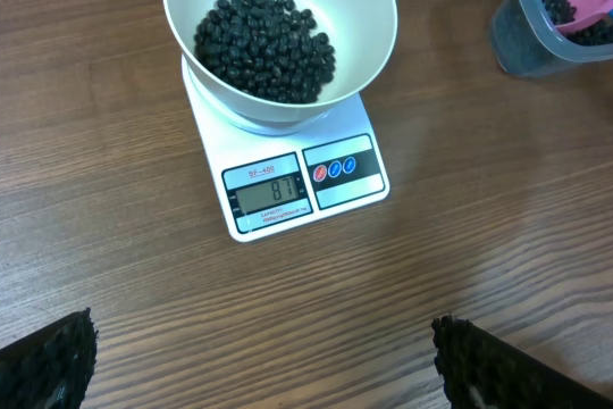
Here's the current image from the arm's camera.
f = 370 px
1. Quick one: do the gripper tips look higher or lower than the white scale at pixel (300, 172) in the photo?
Lower
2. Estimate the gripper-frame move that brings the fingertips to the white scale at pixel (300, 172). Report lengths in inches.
Right 0.9 inches; down 1.7 inches; forward 9.0 inches
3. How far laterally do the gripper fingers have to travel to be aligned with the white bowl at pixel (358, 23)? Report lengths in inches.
Right 2.7 inches
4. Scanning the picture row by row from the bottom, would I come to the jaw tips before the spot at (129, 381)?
No
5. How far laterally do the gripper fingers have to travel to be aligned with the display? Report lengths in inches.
Left 0.2 inches
